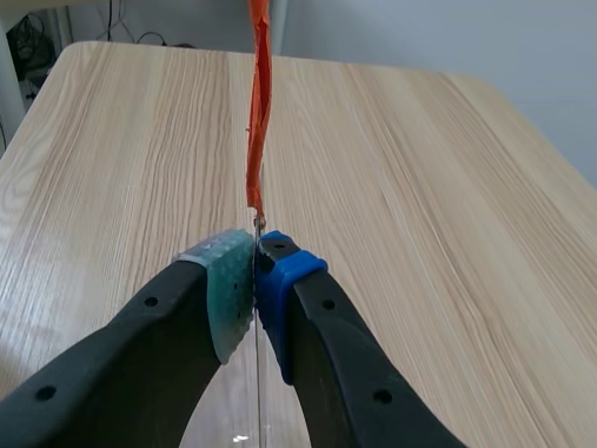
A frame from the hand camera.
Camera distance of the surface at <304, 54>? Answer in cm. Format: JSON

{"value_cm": 118.9}

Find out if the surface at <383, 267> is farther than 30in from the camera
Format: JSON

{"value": false}

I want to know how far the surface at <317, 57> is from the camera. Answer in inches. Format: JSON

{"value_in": 45.8}

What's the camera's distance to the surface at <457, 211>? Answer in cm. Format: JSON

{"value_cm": 44.4}

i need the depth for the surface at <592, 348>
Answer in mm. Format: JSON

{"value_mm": 340}

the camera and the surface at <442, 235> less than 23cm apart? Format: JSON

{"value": false}

